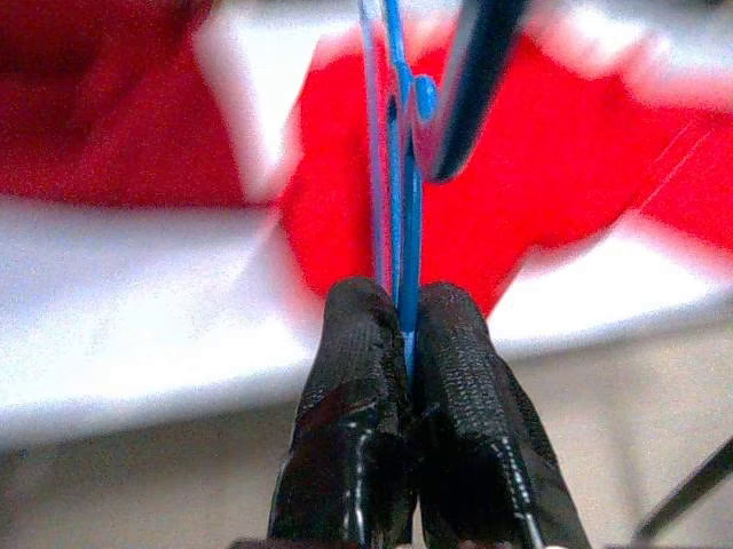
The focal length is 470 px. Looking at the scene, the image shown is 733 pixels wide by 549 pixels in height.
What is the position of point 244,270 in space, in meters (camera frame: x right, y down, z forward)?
(-0.068, 0.000, 0.269)

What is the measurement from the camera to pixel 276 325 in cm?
24.0

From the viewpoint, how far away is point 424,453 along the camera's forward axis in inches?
2.45

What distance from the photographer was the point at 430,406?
63 mm

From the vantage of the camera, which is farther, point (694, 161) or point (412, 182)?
point (694, 161)

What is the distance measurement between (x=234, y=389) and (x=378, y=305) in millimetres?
155

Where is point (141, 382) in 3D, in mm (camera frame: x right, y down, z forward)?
(-101, 51, 214)

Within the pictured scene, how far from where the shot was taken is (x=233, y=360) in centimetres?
22.3

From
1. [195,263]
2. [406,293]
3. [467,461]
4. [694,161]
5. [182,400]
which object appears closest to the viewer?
[467,461]

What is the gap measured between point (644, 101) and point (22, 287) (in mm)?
473

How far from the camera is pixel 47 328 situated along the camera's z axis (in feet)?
0.78

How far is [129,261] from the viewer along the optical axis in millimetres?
277

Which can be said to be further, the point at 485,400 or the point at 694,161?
the point at 694,161

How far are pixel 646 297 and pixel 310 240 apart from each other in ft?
0.63

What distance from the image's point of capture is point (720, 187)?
331 millimetres

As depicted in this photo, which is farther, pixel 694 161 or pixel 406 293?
pixel 694 161

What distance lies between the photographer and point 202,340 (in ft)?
0.76

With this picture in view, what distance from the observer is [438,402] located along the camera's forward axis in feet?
0.20

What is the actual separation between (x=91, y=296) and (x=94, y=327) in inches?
1.01

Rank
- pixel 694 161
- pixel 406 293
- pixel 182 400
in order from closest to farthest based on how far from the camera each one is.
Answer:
pixel 406 293, pixel 182 400, pixel 694 161

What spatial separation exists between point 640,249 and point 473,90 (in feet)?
0.93

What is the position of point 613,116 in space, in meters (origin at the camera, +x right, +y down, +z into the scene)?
(0.202, -0.125, 0.372)

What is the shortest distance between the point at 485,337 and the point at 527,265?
0.689ft
